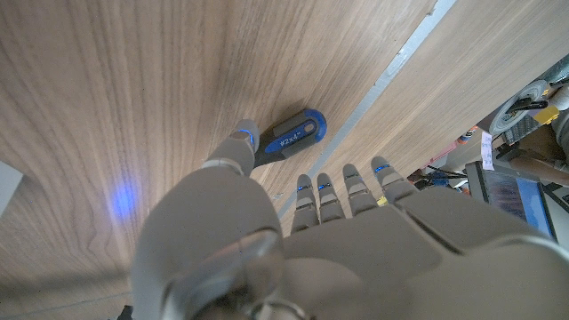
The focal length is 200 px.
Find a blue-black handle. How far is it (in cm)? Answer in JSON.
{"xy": [289, 138], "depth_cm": 19.6}
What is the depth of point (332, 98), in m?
0.209
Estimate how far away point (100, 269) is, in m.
0.352
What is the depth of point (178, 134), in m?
0.189
